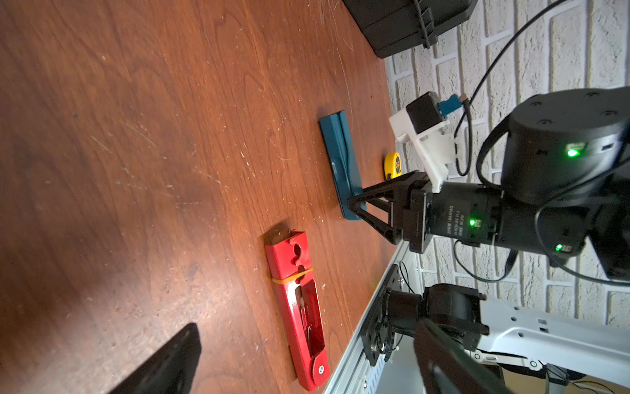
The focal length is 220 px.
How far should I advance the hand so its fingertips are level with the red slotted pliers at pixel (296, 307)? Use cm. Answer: Approx. 8.1 centimeters.
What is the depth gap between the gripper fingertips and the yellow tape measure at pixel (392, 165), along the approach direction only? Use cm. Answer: Approx. 38.9 centimeters.
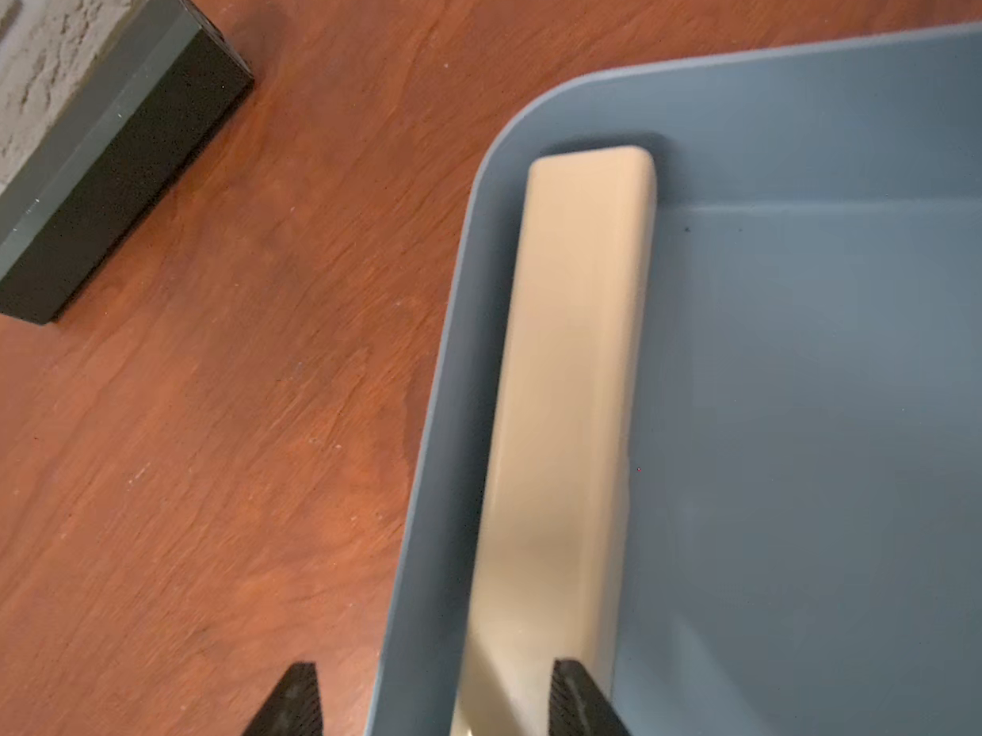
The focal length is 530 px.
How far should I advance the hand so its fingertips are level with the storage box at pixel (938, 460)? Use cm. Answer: Approx. 3.1 centimeters.
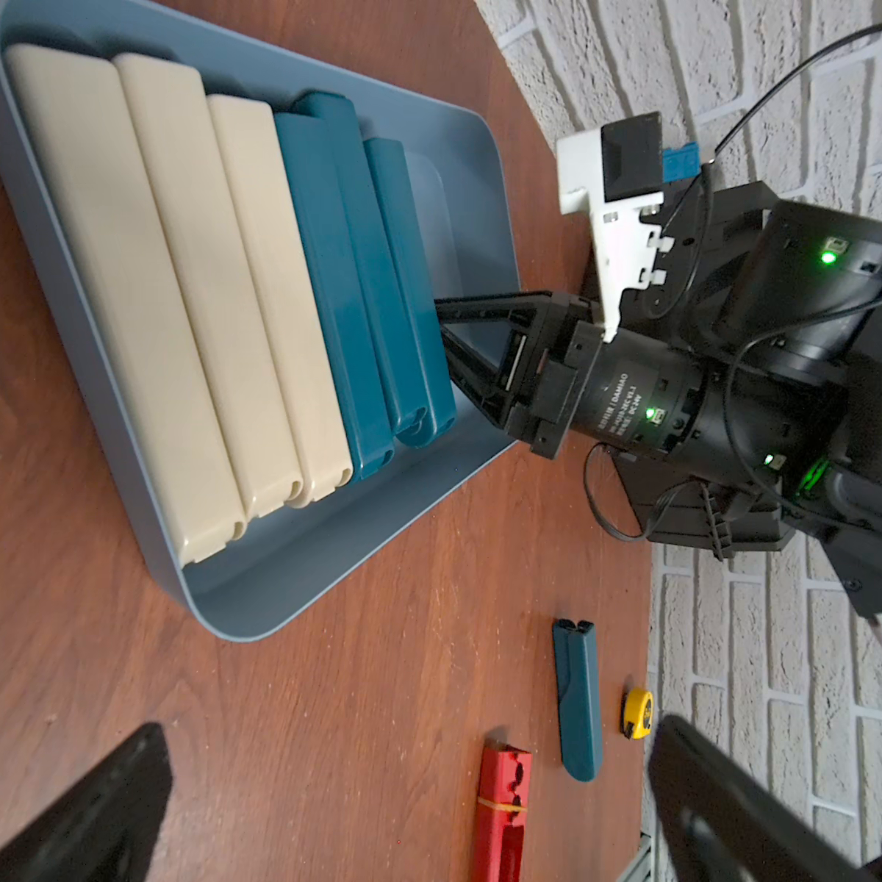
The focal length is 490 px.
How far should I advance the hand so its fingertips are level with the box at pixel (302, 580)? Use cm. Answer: Approx. 9.2 centimeters.
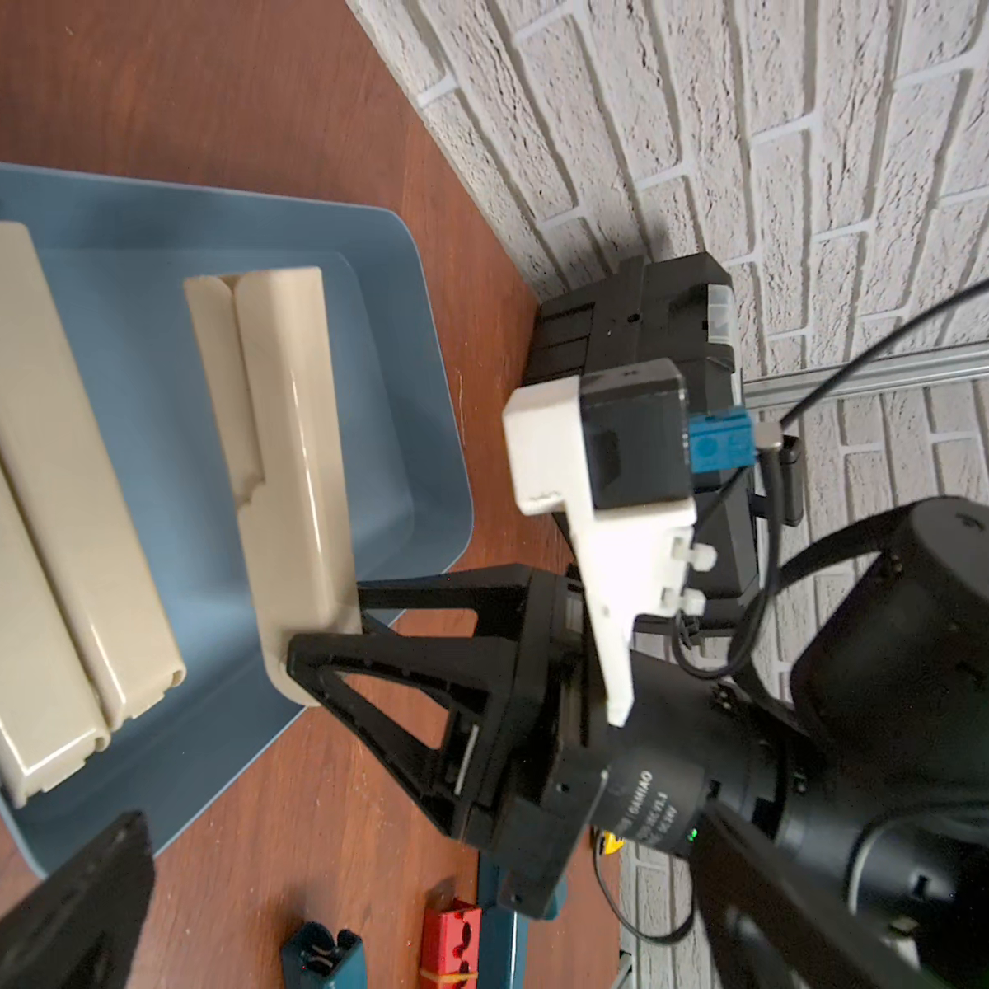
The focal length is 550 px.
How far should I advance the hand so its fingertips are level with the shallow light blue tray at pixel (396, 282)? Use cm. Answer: Approx. 28.9 centimeters.
